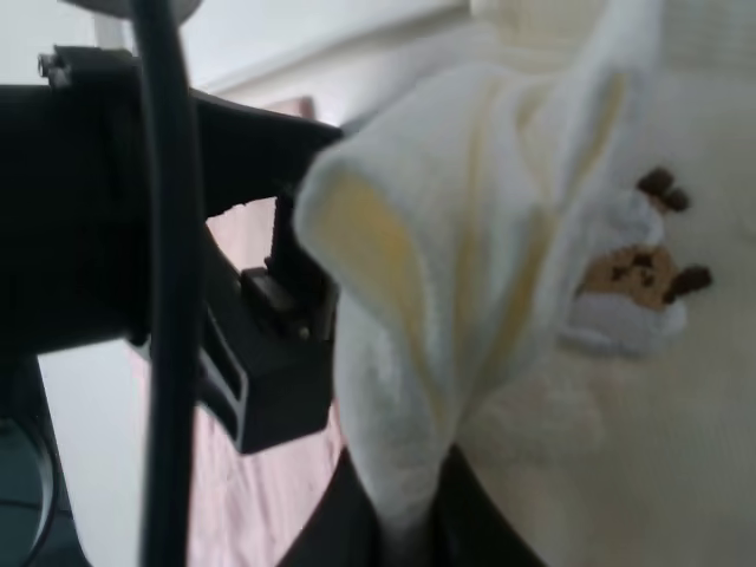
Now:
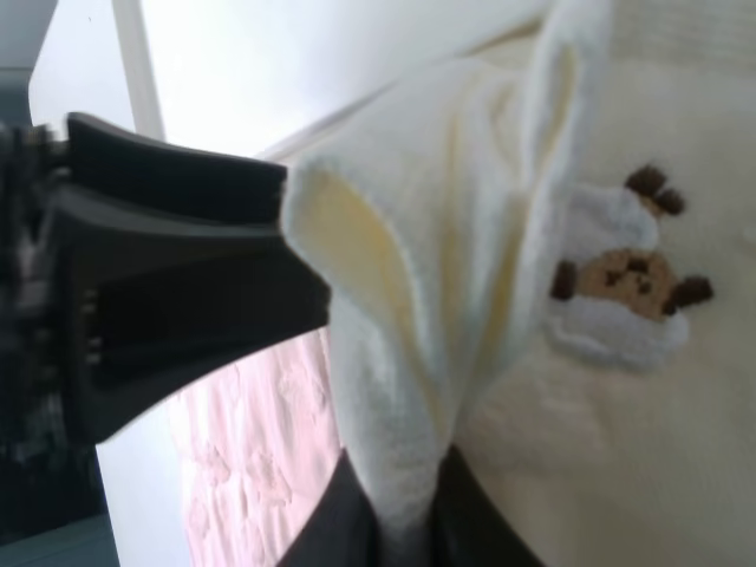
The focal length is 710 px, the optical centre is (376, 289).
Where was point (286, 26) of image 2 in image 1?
out of view
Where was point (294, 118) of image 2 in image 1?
[277, 40]
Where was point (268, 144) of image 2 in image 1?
[246, 66]
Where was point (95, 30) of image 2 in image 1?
out of view
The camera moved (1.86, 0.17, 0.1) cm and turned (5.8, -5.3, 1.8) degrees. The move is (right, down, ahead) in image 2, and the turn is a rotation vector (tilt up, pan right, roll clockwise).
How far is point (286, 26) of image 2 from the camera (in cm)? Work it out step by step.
In image 1: out of view, so can't triangulate
Depth ≈ 28.3 cm
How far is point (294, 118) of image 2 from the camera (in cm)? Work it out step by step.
In image 1: (277, 40)
Lens distortion: small
Corrected for the turn = (277, 40) rotated by (-5.8, 5.3, -1.8) degrees = (339, 122)
Shift in x = 339 - 294 = 45 px
Pixels from centre = 339 - 376 = -37 px
Depth = (focal length · move right - pixels from centre · move ahead) / shift = (710 · 1.86 - (-37) · 0.1) / 45 = (1320.6 - (-3.7)) / 45 = 1324.3 / 45 = 29.4 cm
